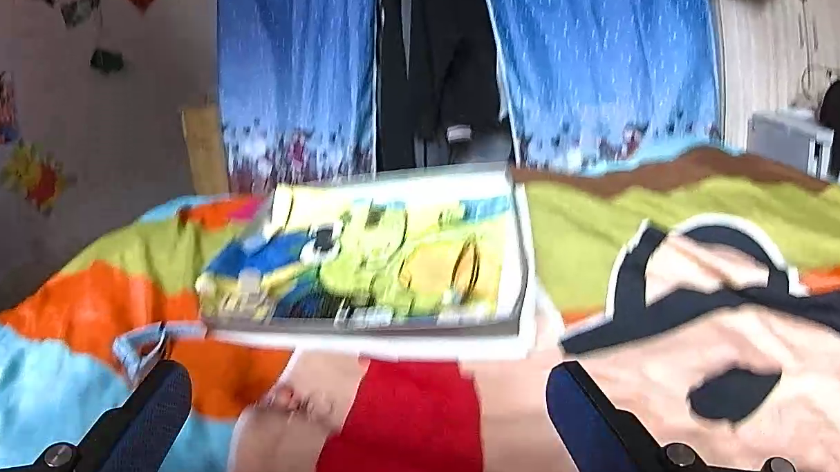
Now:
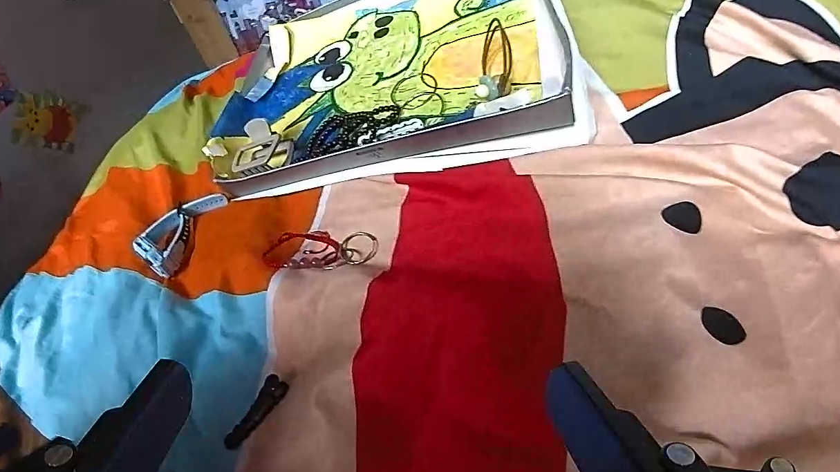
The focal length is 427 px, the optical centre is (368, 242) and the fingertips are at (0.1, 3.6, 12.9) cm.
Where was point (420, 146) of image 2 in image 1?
[385, 335]
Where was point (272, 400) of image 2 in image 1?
out of view
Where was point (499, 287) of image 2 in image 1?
[432, 461]
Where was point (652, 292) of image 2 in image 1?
out of view
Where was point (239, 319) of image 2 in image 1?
[204, 438]
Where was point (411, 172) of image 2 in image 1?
[374, 355]
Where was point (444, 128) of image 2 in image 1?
[410, 325]
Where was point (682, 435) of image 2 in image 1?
out of view
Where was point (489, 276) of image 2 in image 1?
[425, 452]
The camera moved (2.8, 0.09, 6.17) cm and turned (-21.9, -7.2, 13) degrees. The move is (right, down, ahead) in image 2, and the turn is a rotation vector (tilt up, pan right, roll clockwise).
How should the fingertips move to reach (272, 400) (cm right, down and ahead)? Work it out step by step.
In image 1: out of view, so can't triangulate
Estimated depth ~ 24.8 cm
Right of the camera ~ -6.0 cm
Down from the camera ~ 9.8 cm
Offset = (right, down, depth) - fingertips = (-6.0, 9.8, 24.8) - (0.1, 3.6, 12.9) = (-6.1, 6.2, 11.9) cm
Between the fingers? no
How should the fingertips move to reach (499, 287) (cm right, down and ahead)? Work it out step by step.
In image 1: (432, 461)
Lens distortion: too large to triangulate
Estimated depth ~ 24.9 cm
Right of the camera ~ 7.9 cm
Down from the camera ~ 2.7 cm
Offset = (right, down, depth) - fingertips = (7.9, 2.7, 24.9) - (0.1, 3.6, 12.9) = (7.8, -0.9, 12.0) cm
Between the fingers? no
